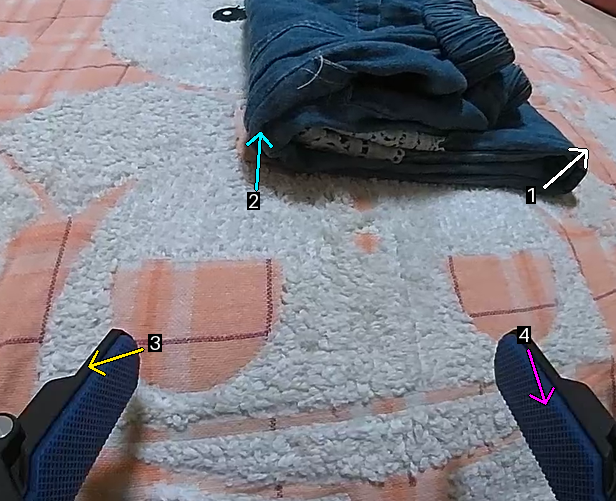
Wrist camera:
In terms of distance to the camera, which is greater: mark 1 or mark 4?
Mark 1.
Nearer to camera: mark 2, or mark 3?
Mark 3.
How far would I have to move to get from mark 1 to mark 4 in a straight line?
250 mm.
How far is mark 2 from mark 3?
111 mm.
